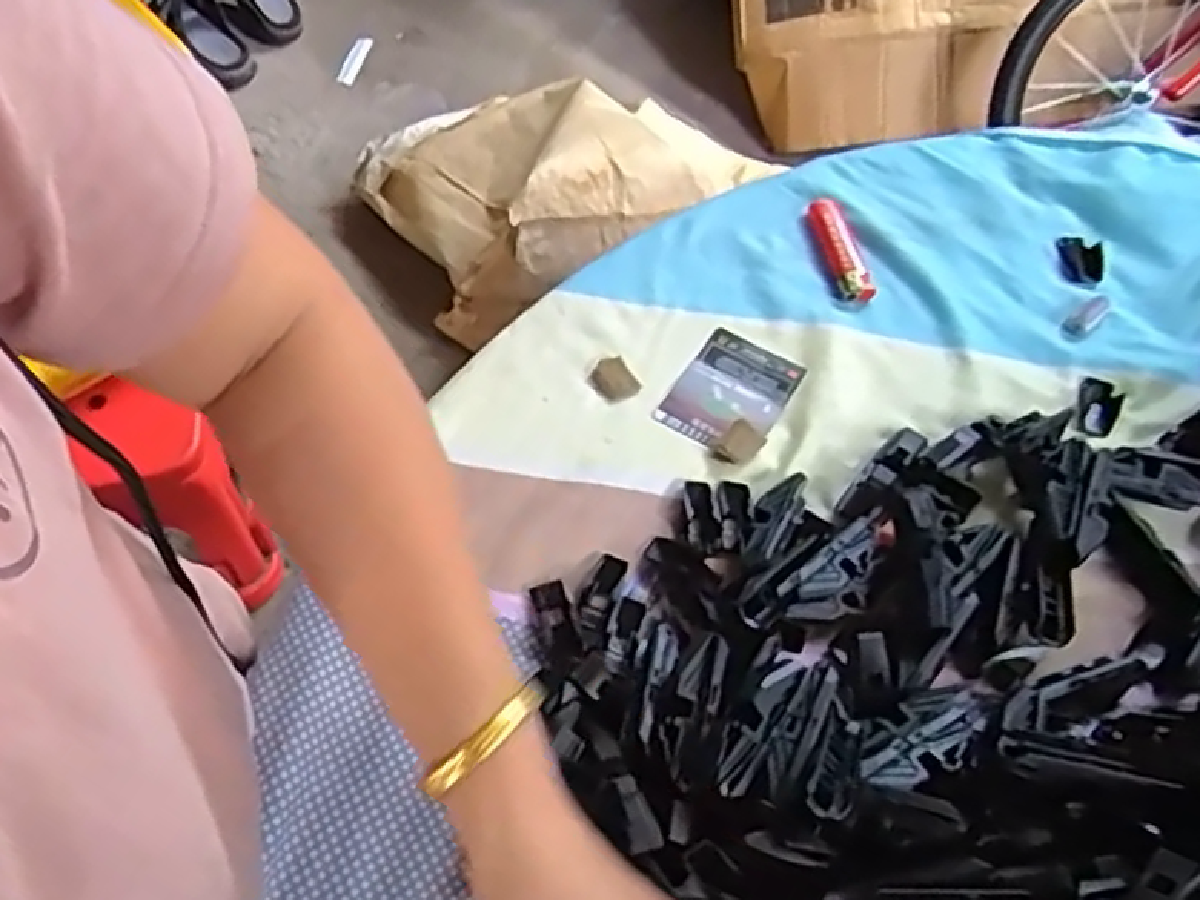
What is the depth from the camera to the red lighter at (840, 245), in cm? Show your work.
Edges: (814, 199), (862, 305)
True size parallel to the image plane ≈ 7.5 cm
Size in the image = √((862 - 814)² + (305 - 199)²) = 116 px
Focal length ≈ 960 px
Distance = focal length · true size / size in the image = 960 · 7.5 / 116 = 62.1 cm
